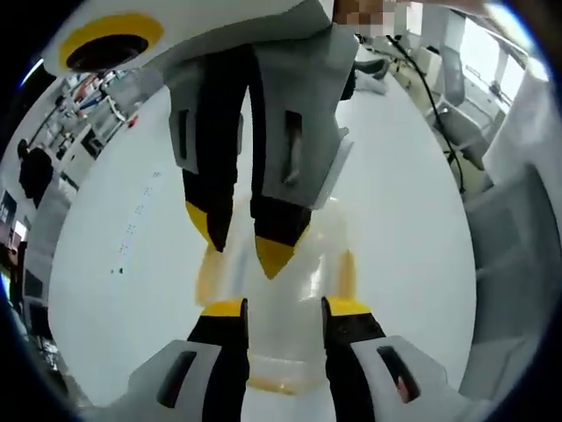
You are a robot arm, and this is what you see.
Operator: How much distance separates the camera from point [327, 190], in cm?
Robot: 6.7 centimeters
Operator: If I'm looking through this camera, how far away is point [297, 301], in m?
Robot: 0.192 meters
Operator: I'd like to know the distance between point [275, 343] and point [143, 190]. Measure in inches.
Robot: 14.4 inches
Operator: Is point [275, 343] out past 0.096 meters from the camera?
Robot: Yes
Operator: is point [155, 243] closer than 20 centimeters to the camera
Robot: No
